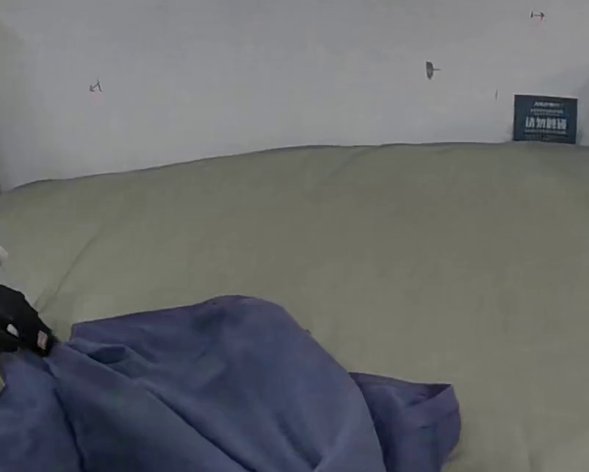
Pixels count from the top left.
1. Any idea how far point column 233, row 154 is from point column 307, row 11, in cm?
43.3 centimeters
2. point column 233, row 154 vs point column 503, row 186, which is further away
point column 233, row 154
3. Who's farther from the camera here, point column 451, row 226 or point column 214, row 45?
point column 214, row 45
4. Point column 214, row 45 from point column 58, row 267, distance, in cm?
69.5 centimeters
